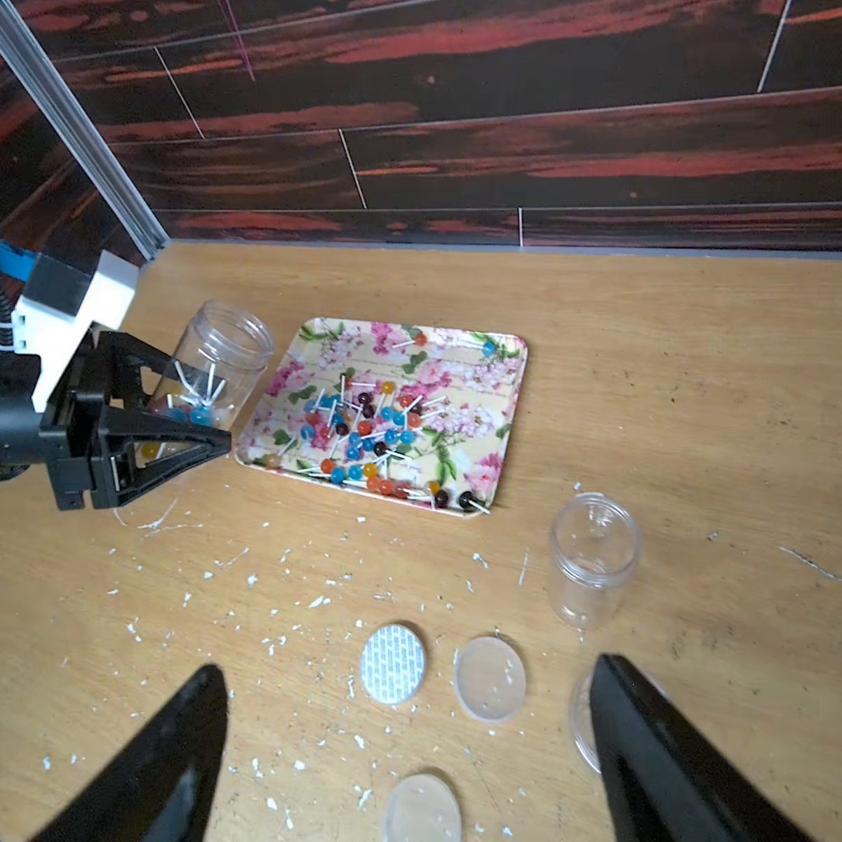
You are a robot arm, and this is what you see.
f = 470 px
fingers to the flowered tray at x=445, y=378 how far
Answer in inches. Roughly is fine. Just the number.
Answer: 18
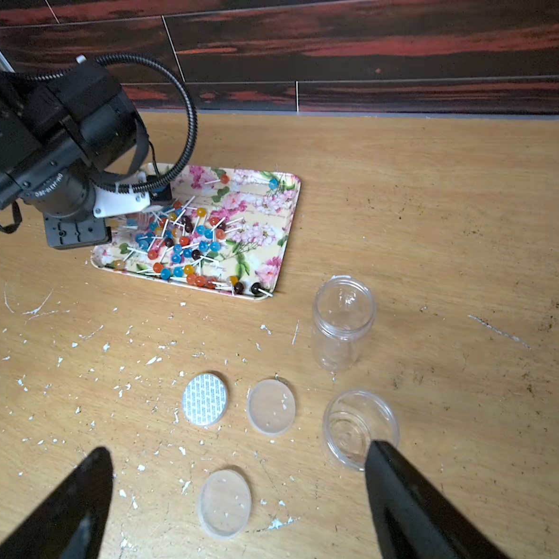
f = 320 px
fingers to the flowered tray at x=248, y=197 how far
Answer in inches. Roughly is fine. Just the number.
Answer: 18
